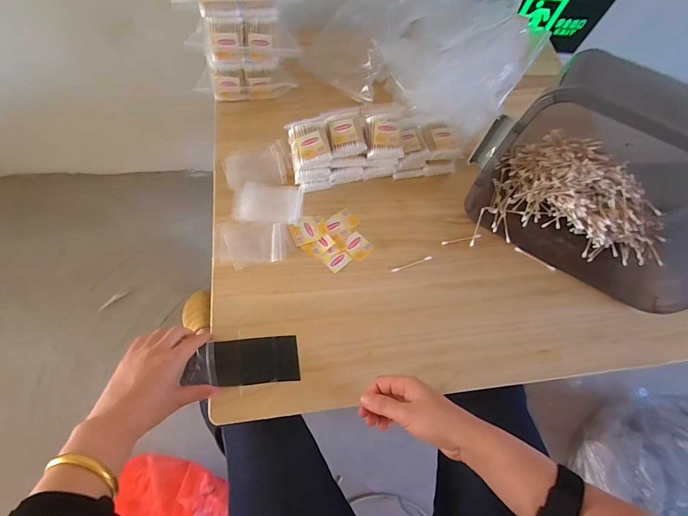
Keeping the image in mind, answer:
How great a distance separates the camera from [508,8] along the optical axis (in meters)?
0.667

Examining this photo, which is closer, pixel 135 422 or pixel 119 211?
pixel 135 422

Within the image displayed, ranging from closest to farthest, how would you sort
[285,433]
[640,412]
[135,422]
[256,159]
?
[135,422], [285,433], [256,159], [640,412]

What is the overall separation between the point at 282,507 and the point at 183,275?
0.748 m

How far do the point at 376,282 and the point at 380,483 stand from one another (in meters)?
0.589

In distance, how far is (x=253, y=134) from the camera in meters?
0.754

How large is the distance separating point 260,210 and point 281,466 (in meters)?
0.377

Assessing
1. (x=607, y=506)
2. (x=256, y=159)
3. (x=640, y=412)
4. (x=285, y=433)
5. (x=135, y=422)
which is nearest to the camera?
(x=607, y=506)

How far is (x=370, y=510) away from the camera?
835 mm

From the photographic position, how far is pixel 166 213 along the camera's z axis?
106.3 cm

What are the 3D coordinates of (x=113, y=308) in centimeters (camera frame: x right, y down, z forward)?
(-62.0, 13.5, 91.9)

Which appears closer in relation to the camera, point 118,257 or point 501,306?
point 501,306

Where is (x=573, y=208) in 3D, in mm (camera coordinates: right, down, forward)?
(380, -82, 581)

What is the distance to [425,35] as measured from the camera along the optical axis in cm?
68.8

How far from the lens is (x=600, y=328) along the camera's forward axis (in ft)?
1.764

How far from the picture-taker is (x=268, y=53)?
597 mm

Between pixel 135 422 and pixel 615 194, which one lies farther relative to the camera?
pixel 615 194

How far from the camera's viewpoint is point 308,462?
0.474 meters

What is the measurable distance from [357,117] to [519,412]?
1.703ft

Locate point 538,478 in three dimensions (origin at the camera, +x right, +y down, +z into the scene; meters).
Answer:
(0.171, 0.193, 0.305)

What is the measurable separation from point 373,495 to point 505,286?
25.12 inches

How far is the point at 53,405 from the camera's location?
0.795m

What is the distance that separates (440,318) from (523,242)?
0.231 m
